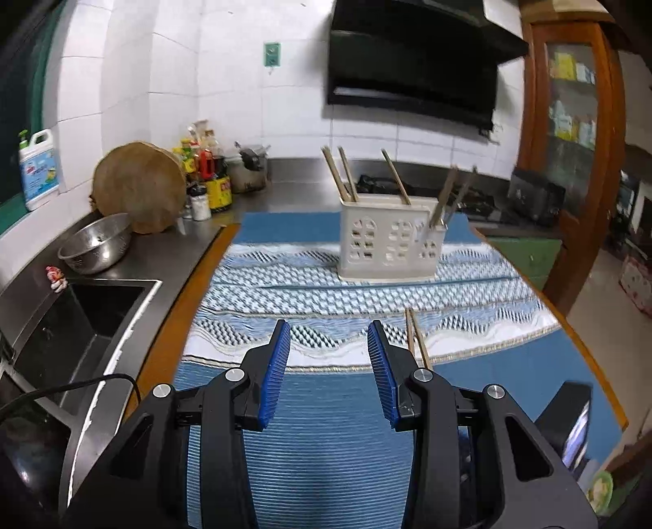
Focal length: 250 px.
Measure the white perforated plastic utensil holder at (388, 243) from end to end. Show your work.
Actual size ≈ 16.0 cm
Opposite edges: (390, 281), (394, 195)
Size in the image = √((394 - 390)² + (281 - 195)²) = 86 px
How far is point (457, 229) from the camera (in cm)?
66.2
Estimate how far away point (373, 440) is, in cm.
21.8
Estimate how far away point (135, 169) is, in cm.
54.4
